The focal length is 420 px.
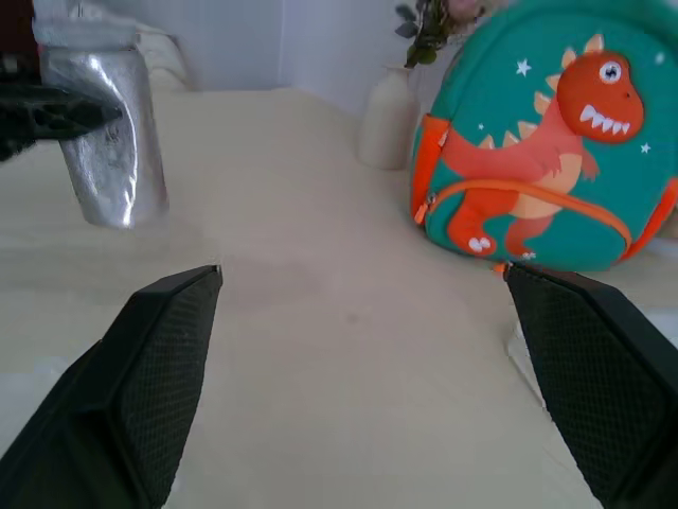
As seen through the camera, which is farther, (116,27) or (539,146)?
(539,146)

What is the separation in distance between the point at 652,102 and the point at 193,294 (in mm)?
428

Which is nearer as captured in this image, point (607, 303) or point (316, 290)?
point (607, 303)

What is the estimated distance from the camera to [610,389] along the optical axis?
0.215ft

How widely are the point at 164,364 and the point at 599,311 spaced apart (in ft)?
0.243

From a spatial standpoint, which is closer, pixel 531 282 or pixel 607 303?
pixel 607 303

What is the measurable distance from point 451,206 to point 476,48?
0.143 meters

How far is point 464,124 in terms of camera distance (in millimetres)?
388

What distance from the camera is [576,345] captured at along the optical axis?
7.4cm

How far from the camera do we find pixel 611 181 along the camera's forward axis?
373 millimetres

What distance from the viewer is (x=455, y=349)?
1.037 feet

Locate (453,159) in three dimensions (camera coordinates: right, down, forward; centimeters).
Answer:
(11.7, -9.0, 40.1)

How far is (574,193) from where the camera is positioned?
1.244 feet

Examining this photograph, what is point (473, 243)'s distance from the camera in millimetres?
401

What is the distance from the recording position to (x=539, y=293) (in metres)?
0.087

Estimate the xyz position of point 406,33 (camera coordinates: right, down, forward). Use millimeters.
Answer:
(98, -291, 547)

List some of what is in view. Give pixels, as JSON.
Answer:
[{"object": "jar", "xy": [107, 138]}]

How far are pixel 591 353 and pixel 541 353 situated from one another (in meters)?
0.016
